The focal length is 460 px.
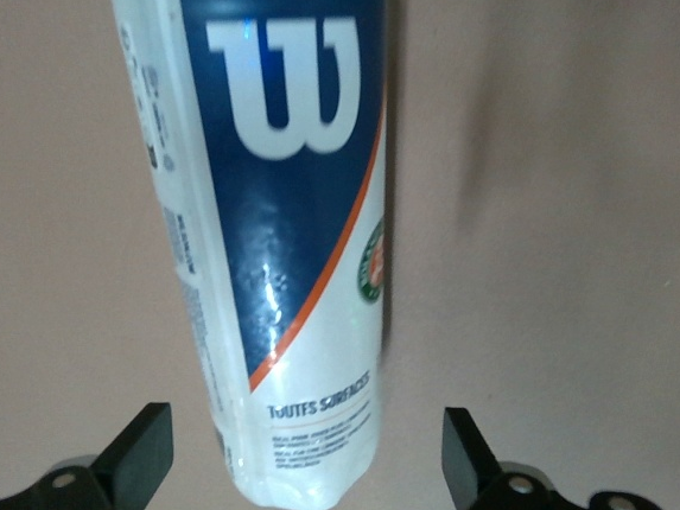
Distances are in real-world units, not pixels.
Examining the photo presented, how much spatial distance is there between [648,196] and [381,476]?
0.717 feet

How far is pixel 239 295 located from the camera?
13.3 cm

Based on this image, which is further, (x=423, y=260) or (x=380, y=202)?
(x=423, y=260)

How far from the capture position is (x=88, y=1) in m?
0.163

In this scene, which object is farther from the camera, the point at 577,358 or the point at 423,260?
the point at 577,358

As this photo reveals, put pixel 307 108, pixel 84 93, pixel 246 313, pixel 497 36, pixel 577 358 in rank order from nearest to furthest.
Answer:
pixel 307 108, pixel 246 313, pixel 497 36, pixel 84 93, pixel 577 358

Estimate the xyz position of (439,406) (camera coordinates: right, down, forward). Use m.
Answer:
(0.055, 0.084, 0.254)

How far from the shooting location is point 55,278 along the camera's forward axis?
0.750 ft

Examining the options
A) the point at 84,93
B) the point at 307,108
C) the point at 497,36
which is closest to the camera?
the point at 307,108

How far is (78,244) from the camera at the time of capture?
0.217 metres

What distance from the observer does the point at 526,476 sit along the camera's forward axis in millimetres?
106

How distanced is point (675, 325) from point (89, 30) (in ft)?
0.913

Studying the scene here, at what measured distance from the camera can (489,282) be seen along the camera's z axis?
0.211 m

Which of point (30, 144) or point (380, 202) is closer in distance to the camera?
point (380, 202)

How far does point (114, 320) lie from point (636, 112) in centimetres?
25.4

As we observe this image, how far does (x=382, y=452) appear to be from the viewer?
0.278 metres

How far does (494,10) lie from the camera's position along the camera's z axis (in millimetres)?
155

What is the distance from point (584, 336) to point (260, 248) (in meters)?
0.175

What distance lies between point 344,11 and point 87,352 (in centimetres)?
23.5

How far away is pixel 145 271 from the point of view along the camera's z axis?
222 millimetres

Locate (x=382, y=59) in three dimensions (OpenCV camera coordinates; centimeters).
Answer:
(1.1, -5.1, 12.1)

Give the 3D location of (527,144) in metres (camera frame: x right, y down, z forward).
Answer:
(0.072, -0.043, 0.177)

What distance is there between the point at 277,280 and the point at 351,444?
0.084 meters
